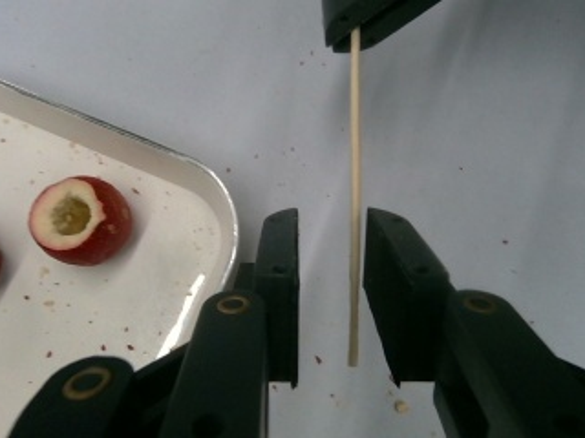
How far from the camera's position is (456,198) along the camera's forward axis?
0.152m

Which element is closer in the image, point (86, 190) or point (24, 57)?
point (86, 190)

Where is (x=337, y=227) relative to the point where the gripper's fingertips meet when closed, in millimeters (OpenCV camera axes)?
(8, -4, 37)

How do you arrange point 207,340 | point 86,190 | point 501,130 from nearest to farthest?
point 207,340 < point 86,190 < point 501,130

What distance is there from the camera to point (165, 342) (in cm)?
14.1

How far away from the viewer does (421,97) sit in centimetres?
16.0

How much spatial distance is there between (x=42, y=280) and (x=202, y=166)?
0.243ft

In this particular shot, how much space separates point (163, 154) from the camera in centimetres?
13.9

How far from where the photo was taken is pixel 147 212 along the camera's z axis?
0.493 feet

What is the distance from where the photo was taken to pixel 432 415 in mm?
136

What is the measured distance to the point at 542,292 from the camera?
14.3 centimetres

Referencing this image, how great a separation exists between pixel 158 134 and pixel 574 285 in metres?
0.169

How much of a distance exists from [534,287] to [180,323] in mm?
129

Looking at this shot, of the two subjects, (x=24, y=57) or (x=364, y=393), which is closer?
(x=364, y=393)

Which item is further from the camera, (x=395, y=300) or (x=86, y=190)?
(x=86, y=190)

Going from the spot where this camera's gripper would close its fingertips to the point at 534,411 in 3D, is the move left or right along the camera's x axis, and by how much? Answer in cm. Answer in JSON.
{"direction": "right", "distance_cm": 2.1}

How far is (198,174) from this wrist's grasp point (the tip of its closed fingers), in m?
0.055

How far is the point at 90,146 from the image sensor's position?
6.07 inches

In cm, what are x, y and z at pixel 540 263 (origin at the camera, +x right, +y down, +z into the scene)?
(9.1, 1.7, 14.6)

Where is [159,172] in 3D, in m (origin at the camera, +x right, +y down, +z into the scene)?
(-0.050, -0.018, 0.151)

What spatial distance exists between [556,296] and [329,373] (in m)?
0.087

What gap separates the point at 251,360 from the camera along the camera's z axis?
0.187ft

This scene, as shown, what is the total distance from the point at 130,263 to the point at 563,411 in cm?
13.5

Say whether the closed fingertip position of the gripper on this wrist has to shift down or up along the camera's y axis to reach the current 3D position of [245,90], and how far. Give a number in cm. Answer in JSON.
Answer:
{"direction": "up", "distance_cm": 6.1}

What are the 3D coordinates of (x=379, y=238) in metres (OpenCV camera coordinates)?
(0.020, 0.004, 0.091)

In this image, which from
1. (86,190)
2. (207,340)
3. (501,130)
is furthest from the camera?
(501,130)

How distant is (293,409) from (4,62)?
7.27 inches
